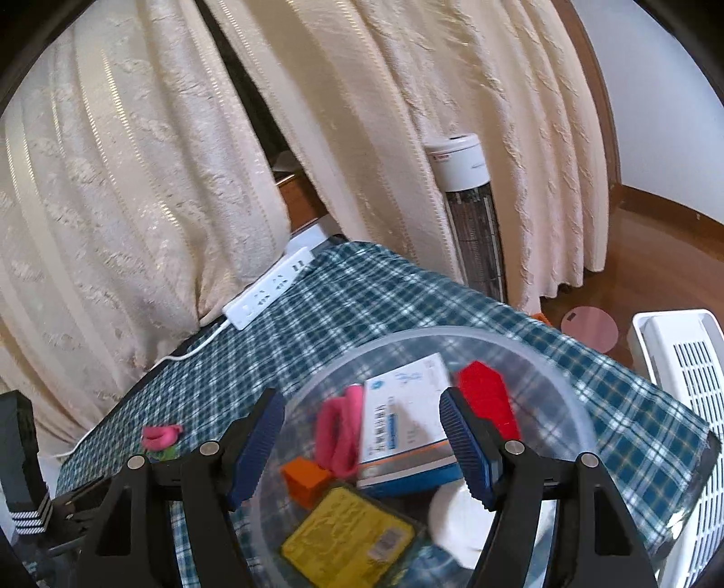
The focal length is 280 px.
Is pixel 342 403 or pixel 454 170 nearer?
pixel 342 403

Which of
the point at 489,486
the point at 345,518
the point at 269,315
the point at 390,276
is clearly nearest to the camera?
the point at 489,486

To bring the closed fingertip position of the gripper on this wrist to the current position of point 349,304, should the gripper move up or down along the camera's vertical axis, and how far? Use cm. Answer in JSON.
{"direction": "up", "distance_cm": 5.5}

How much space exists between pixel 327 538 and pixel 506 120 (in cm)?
80.0

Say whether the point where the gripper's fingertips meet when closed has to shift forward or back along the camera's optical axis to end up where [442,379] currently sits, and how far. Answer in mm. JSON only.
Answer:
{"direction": "forward", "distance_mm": 51}

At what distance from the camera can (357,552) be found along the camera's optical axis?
0.353 ft

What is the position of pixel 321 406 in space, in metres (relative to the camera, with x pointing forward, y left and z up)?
(0.222, 0.036, -0.073)

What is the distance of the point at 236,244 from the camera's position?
37.4 centimetres

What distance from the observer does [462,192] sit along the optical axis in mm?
476

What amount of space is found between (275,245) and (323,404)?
30.4 cm

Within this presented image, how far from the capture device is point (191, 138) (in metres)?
0.28

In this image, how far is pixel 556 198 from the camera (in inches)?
30.02

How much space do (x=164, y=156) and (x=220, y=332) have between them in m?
0.35

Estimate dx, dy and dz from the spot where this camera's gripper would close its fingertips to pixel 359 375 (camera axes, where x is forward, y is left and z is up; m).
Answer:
(0.101, 0.005, -0.011)

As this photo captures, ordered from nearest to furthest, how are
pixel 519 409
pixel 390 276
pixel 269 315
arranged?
pixel 519 409 < pixel 390 276 < pixel 269 315

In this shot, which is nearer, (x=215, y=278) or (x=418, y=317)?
(x=418, y=317)

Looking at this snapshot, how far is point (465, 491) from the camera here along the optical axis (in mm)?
124

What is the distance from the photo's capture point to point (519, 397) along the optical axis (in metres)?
0.17

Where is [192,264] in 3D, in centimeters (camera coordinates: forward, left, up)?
(43.7, 31.5, 9.9)

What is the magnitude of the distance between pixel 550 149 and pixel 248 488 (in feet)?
3.46

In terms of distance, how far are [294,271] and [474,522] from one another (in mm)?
451

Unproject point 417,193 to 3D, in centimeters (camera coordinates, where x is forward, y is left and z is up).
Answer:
(44.7, -9.3, 21.9)

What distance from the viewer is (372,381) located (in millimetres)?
217

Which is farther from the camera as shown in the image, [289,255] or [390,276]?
[289,255]

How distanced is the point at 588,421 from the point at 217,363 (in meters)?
0.45

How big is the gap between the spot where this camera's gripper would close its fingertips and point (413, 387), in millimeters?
67

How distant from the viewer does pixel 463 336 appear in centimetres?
20.0
